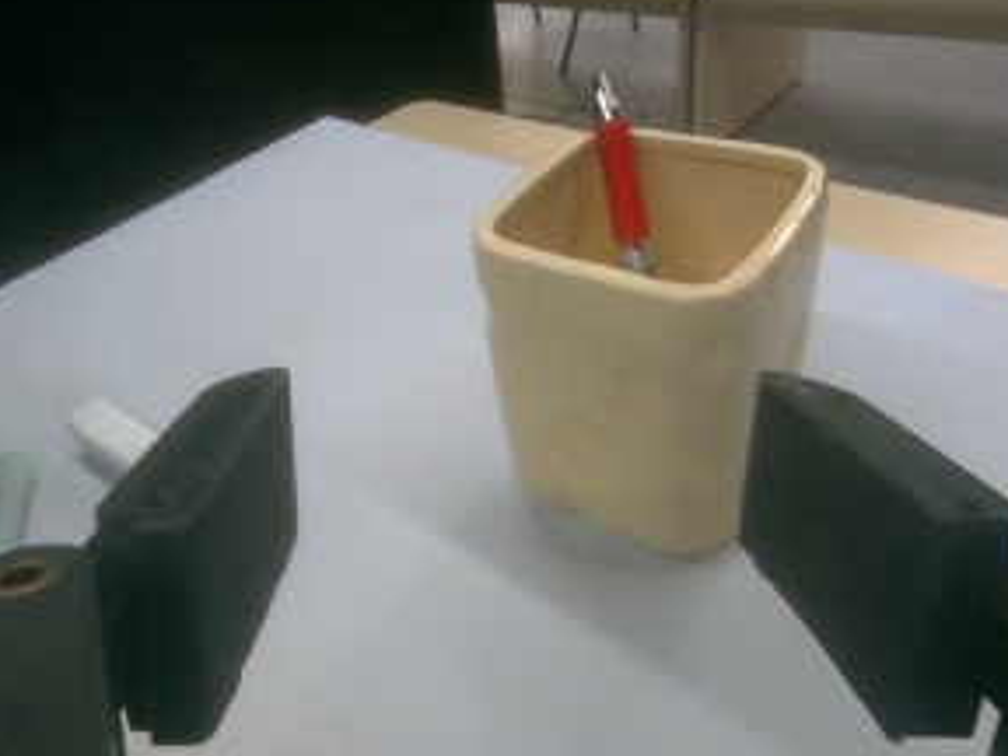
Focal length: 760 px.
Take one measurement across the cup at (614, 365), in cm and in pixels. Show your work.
Physical size: about 12.8 cm
Endpoints: (567, 506), (692, 138)
Apparent size = sqrt((692 - 567)^2 + (506 - 138)^2) = 389 px
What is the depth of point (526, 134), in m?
0.577
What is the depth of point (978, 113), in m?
1.805
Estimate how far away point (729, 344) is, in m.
0.192
